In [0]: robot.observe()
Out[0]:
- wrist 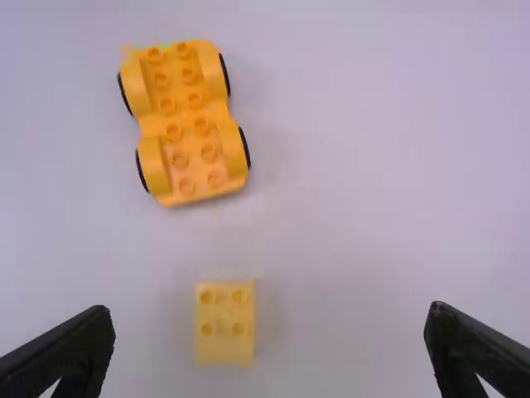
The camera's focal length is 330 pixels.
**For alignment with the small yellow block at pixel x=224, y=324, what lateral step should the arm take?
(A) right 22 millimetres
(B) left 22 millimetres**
(B)

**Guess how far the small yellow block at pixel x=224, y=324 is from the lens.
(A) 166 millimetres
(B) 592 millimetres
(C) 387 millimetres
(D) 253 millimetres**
(A)

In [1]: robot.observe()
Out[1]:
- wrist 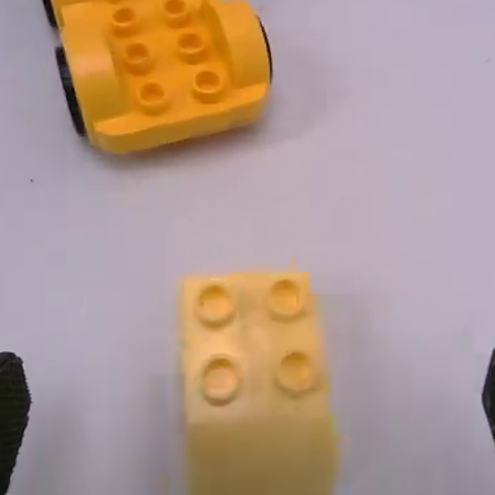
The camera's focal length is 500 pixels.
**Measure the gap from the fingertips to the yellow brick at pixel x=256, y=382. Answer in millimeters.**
9 millimetres

